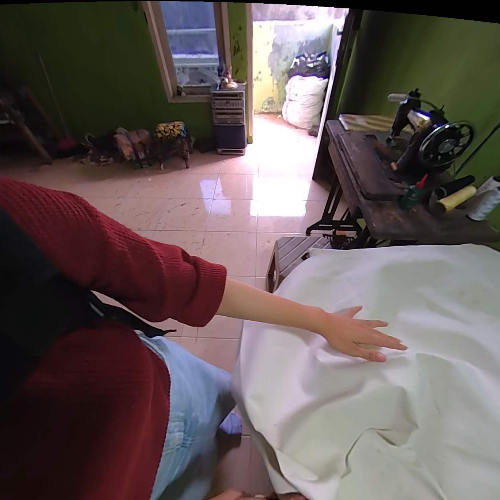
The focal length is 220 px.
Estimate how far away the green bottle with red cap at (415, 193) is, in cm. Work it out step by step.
Opposite edges: (427, 174), (402, 208)
Actual span ≈ 13.7 cm
Span in pixels = √((427 − 402)² + (208 − 174)²) = 42 px
Depth = focal length × actual span / span in pixels = 220 × 13.7 / 42 = 71.8 cm
